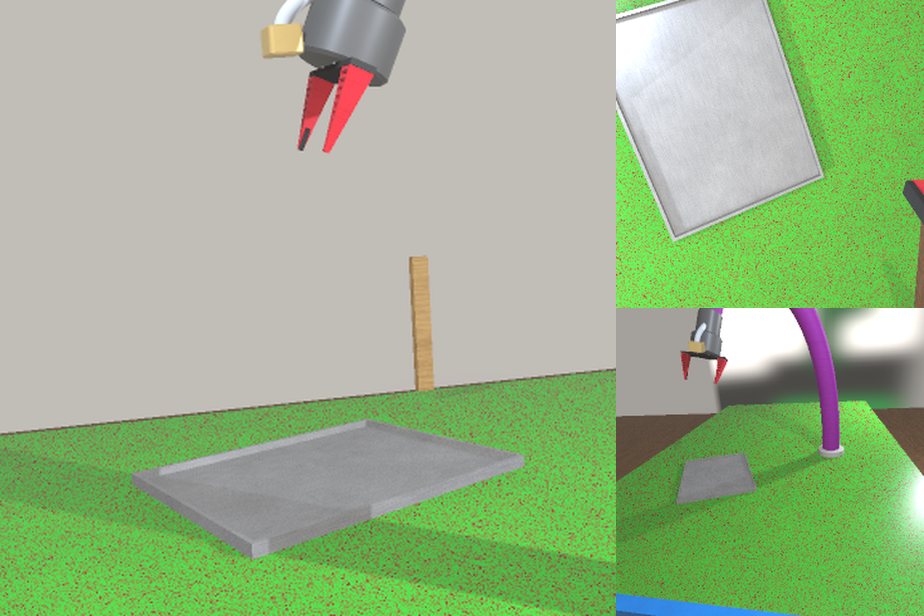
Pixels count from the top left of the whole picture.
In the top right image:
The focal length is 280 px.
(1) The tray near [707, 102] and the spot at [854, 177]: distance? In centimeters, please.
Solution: 23.8 centimeters
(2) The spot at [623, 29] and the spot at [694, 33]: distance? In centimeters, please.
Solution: 8.2 centimeters
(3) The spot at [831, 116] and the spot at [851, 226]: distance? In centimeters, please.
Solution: 17.0 centimeters
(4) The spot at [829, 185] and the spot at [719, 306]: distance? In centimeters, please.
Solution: 22.5 centimeters
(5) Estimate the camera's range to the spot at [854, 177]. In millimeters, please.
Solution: 420 millimeters
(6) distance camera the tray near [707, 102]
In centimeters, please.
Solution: 34.6 centimeters
